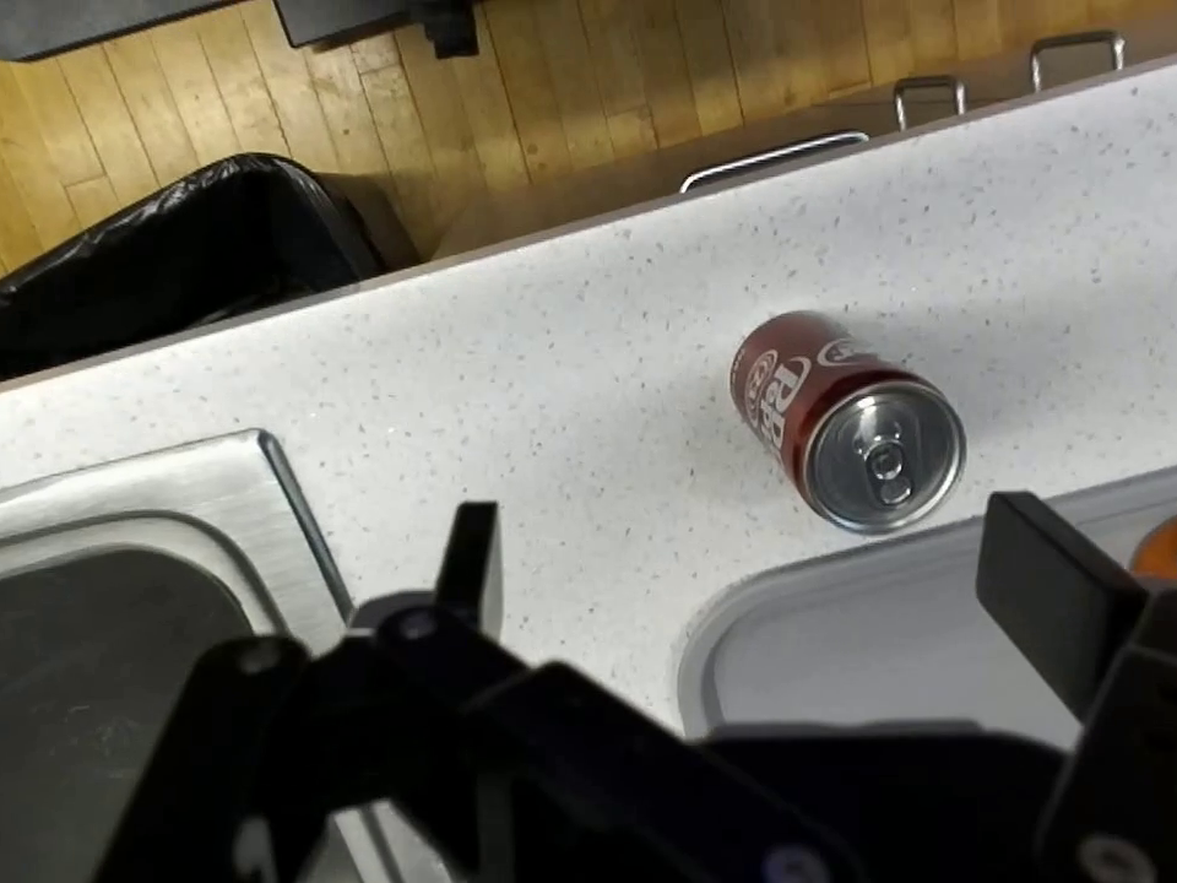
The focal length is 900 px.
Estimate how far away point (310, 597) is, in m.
0.420
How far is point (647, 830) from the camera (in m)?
0.074
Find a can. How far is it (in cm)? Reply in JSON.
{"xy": [851, 418], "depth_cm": 29.8}
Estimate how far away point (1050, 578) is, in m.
0.138
